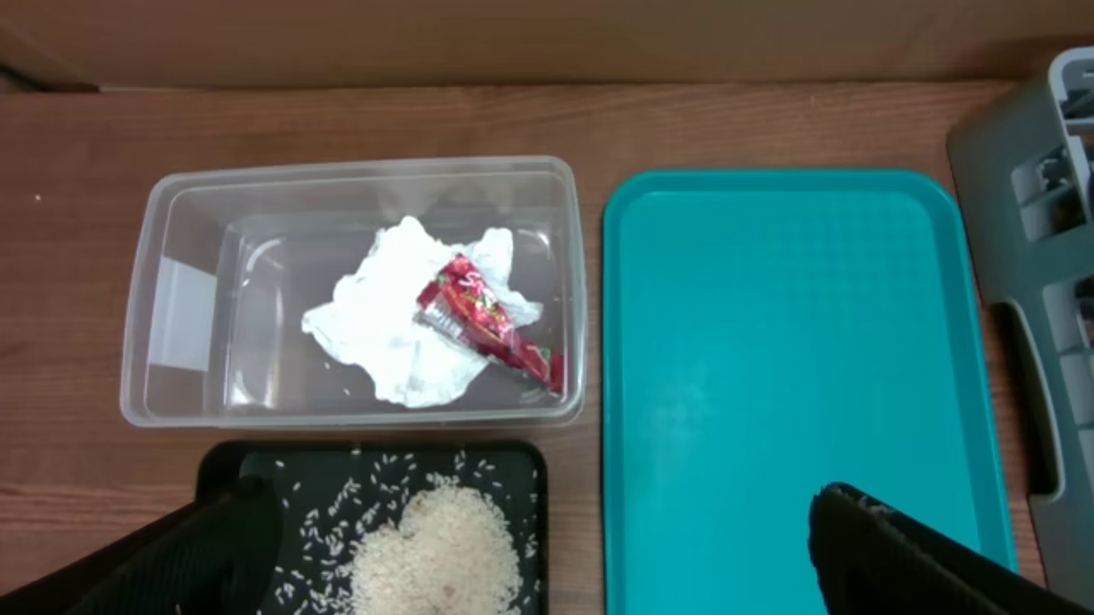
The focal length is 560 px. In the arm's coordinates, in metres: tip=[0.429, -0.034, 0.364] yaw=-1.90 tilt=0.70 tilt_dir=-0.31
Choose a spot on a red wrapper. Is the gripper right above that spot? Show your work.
Red wrapper: at (462, 310)
Spot straight below the gripper: (553, 458)
Error right in the image: about -0.071 m
Error up in the image: about 0.111 m
Image right, in the arm's axes = (cos(yaw), sin(yaw)) = (cos(-1.90), sin(-1.90)) = (-0.323, -0.946)
Image up, in the arm's axes = (-sin(yaw), cos(yaw)) = (0.946, -0.323)
Move = error right * image right + error up * image up = -0.071 * (-0.323, -0.946) + 0.111 * (0.946, -0.323) = (0.128, 0.031) m
Goal = tip + move = (0.429, -0.034) + (0.128, 0.031) = (0.557, -0.003) m
Length of the move = sqrt(0.128^2 + 0.031^2) = 0.132 m
Lined up (within 0.02 m)? 0.132 >= 0.02, so no
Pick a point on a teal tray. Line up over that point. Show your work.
Teal tray: at (795, 378)
Spot straight below the gripper: (553, 458)
Error right in the image: about 0.200 m
Error up in the image: about 0.065 m
Image right, in the arm's axes = (cos(yaw), sin(yaw)) = (cos(-1.90), sin(-1.90)) = (-0.323, -0.946)
Image up, in the arm's axes = (-sin(yaw), cos(yaw)) = (0.946, -0.323)
Move = error right * image right + error up * image up = 0.200 * (-0.323, -0.946) + 0.065 * (0.946, -0.323) = (-0.003, -0.210) m
Goal = tip + move = (0.429, -0.034) + (-0.003, -0.210) = (0.426, -0.244) m
Length of the move = sqrt((-0.003)^2 + (-0.210)^2) = 0.210 m
Already lined up (within 0.02 m)? 0.210 >= 0.02, so no
